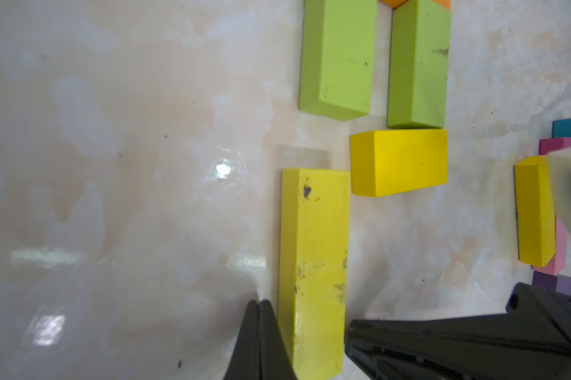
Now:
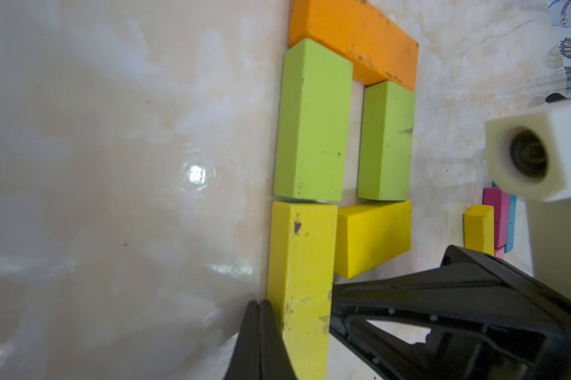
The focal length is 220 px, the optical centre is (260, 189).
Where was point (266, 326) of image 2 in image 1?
on the gripper
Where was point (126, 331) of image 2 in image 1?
[168, 216]
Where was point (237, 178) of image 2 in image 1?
[264, 88]
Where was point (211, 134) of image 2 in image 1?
[239, 43]
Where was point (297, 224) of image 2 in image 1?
moved
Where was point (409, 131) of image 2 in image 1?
[444, 52]
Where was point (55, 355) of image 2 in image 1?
[112, 223]
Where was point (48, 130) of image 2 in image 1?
[101, 24]
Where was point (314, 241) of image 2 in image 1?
moved
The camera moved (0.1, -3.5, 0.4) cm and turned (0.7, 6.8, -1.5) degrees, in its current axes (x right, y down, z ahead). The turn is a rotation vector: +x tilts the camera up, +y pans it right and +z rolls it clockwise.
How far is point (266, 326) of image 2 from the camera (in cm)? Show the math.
Same point in image 1: it moves with the camera, so can't triangulate
Depth ≈ 7.7 cm
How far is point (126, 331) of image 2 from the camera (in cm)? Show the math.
Same point in image 1: (168, 216)
Lens distortion: small, but non-square pixels can throw off triangulation
Depth ≈ 7.3 cm
